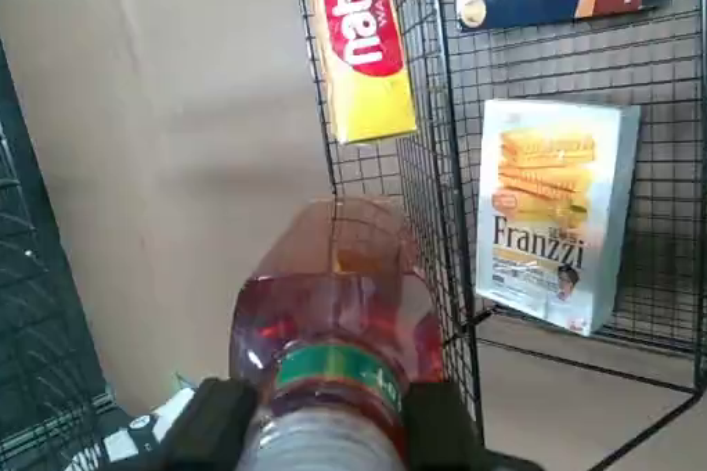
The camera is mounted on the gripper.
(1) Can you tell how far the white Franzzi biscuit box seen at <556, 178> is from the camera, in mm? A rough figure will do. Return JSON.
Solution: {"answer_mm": 356}
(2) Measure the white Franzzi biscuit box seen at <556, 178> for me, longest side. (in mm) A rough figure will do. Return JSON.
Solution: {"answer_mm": 154}
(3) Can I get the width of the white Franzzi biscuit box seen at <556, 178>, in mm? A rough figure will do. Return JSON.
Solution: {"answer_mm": 101}
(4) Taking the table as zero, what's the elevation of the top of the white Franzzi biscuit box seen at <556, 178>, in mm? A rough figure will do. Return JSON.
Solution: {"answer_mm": 55}
